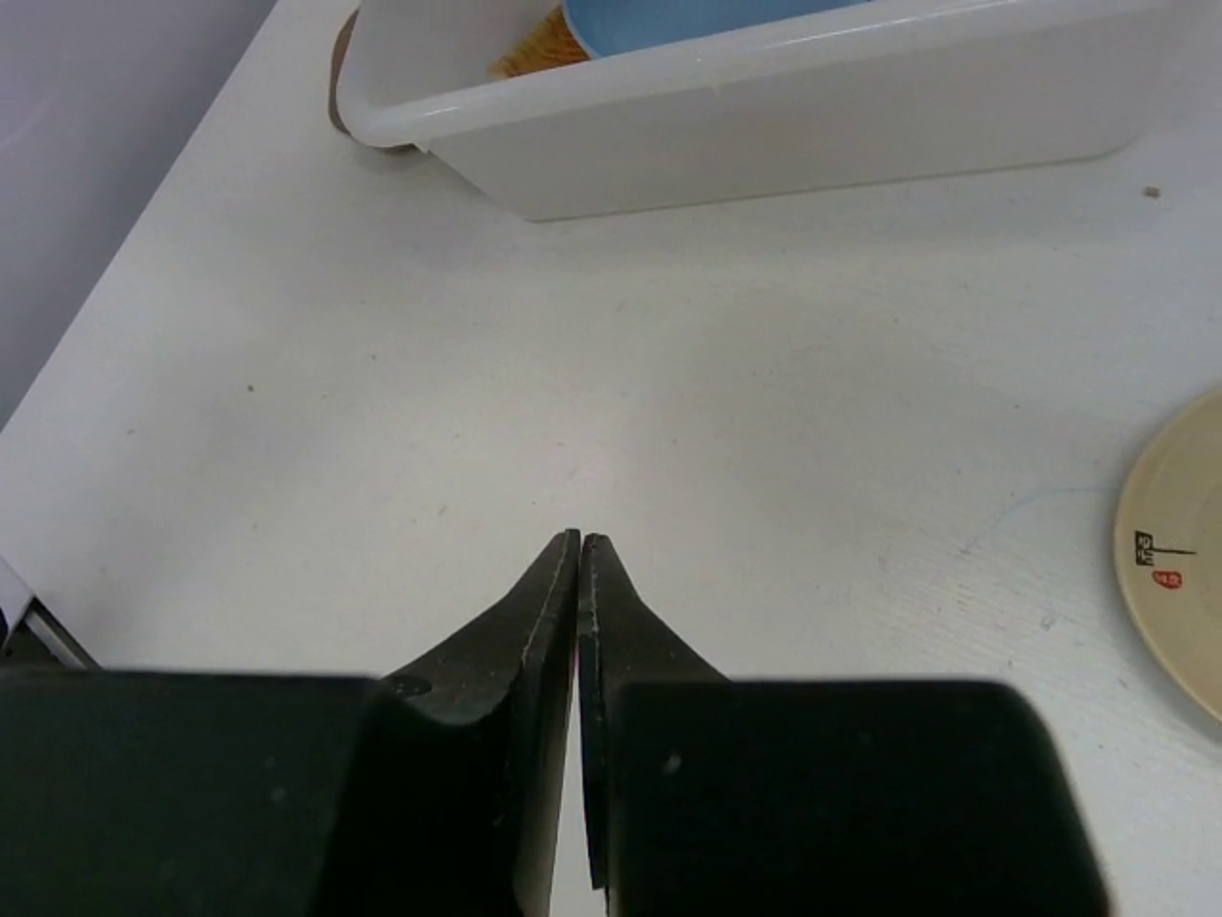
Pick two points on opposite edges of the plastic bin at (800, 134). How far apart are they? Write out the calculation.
True span ≈ 35.6 cm
Edge pixels: (342, 110), (1146, 110)
Span in the image = 1146 - 342 = 804 px
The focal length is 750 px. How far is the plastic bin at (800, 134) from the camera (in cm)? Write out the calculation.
Distance = focal length · true span / span in the image = 750 · 35.6 / 804 = 33.2 cm
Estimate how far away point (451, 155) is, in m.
0.378
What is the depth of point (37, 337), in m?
0.656
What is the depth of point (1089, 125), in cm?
31.0
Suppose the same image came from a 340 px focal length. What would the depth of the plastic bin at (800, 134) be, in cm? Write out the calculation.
Distance = focal length · true span / span in the image = 340 · 35.6 / 804 = 15.1 cm
